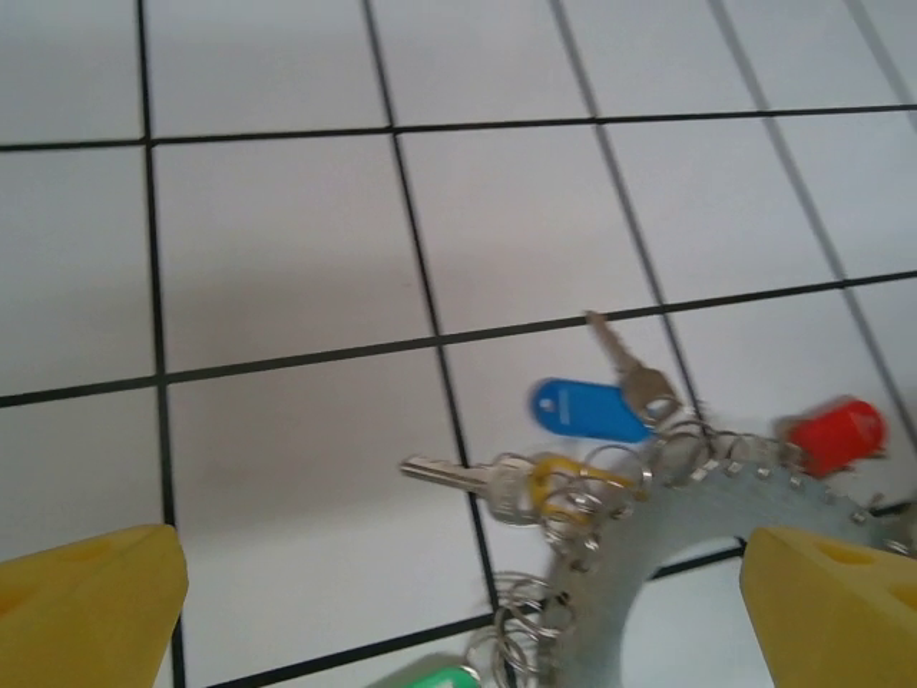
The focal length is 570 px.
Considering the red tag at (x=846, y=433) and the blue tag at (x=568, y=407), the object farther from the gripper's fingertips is the red tag.
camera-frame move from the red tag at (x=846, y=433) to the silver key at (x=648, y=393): 8.4 cm to the left, 1.7 cm up and 0.4 cm back
